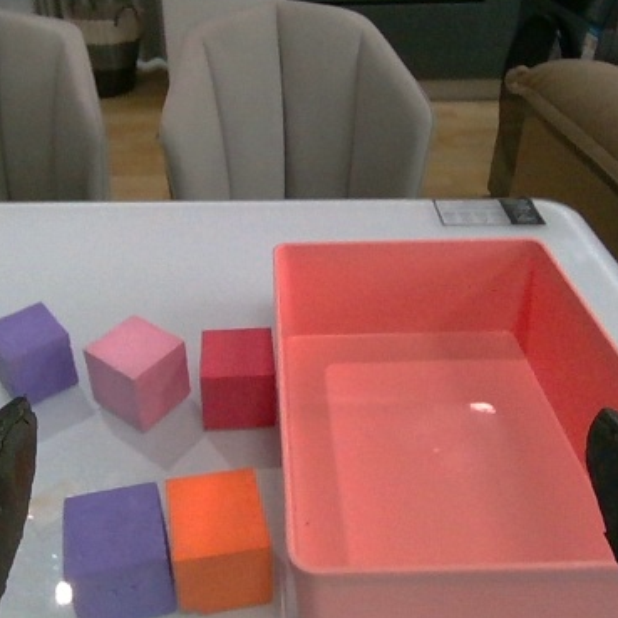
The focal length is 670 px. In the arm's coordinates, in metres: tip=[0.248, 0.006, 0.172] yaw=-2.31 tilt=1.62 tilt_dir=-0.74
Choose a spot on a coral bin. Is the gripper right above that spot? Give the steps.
Coral bin: pixel (458, 612)
Spot straight below the gripper: below the image
Error right in the image ≈ 0.096 m
Error up in the image ≈ 0.162 m
Image right, in the arm's axes = (cos(yaw), sin(yaw)) = (cos(-2.31), sin(-2.31)) = (-0.674, -0.739)
Image up, in the arm's axes = (-sin(yaw), cos(yaw)) = (0.739, -0.674)
Move = error right · image right + error up · image up = 0.096 · (-0.674, -0.739) + 0.162 · (0.739, -0.674) = (0.055, -0.180) m
Target = tip + move = (0.248, 0.006) + (0.055, -0.180) = (0.303, -0.174) m
Distance to move = √(0.055² + (-0.180)²) = 0.188 m
Lined up (within 0.02 m)? 0.188 ≥ 0.02, so no
